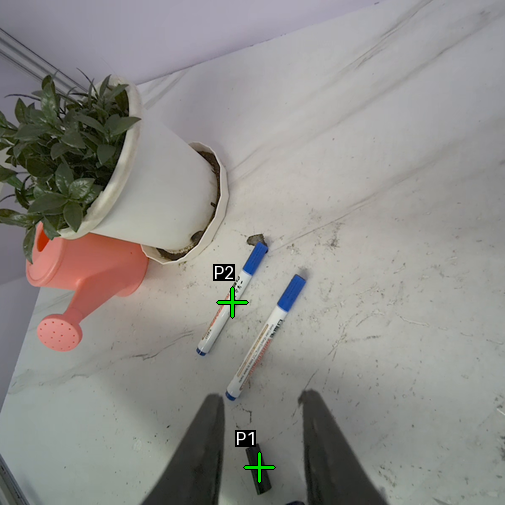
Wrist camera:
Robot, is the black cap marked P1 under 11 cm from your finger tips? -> no
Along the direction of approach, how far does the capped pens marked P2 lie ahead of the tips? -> 19.0 cm forward.
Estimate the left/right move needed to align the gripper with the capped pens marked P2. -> Probably 3.1 cm left.
